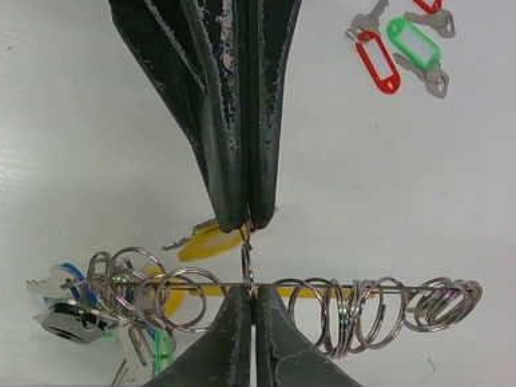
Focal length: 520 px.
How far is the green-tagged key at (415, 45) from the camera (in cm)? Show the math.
Physical size ≈ 4.8 cm
Edge pixels: (391, 23), (436, 64)
Size in the image = √((436 − 391)² + (64 − 23)²) = 61 px
Distance from the camera = focal length × physical size / size in the image = 520 × 4.8 / 61 = 40.9 cm
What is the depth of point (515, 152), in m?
0.422
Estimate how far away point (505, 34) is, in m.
0.450
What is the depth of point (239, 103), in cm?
12.0
